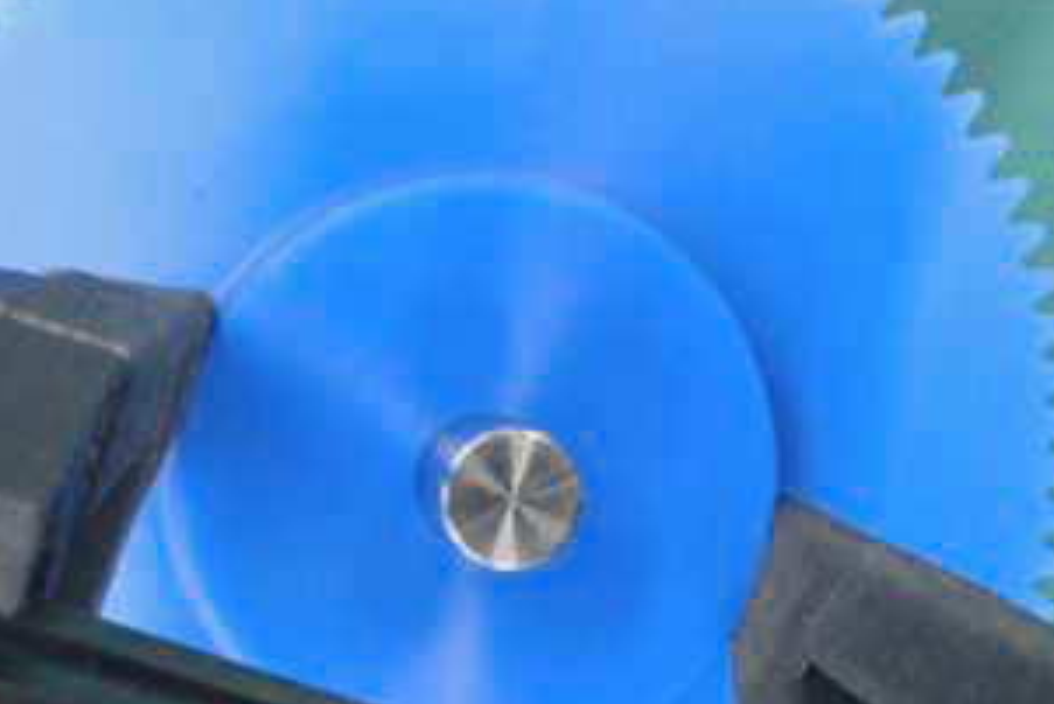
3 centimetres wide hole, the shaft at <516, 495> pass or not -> Yes.
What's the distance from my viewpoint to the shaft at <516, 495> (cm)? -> 17.7 centimetres.
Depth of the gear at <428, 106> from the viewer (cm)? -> 17.3 centimetres.
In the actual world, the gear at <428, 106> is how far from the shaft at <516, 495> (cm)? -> 3.0 centimetres.
